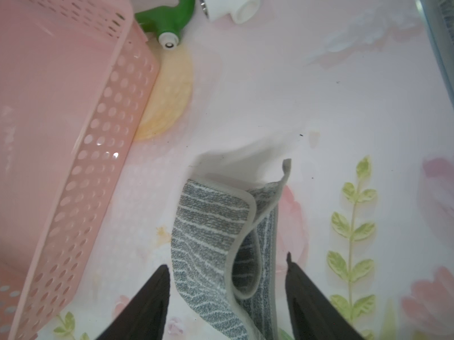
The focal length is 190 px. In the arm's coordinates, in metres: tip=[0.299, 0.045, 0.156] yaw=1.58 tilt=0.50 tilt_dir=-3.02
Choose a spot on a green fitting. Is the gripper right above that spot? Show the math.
Green fitting: pixel (168, 20)
Going straight down, the gripper lands at: (234, 214)
Error right in the image: about -0.079 m
Error up in the image: about 0.216 m
Image right, in the arm's axes = (cos(yaw), sin(yaw)) = (cos(1.58), sin(1.58)) = (-0.009, 1.000)
Image up, in the arm's axes = (-sin(yaw), cos(yaw)) = (-1.000, -0.009)
Move = error right * image right + error up * image up = -0.079 * (-0.009, 1.000) + 0.216 * (-1.000, -0.009) = (-0.215, -0.081) m
Target = tip + move = (0.299, 0.045) + (-0.215, -0.081) = (0.084, -0.036) m
Length of the move = sqrt((-0.215)^2 + (-0.081)^2) = 0.230 m
Lined up (within 0.02 m)? 0.230 >= 0.02, so no
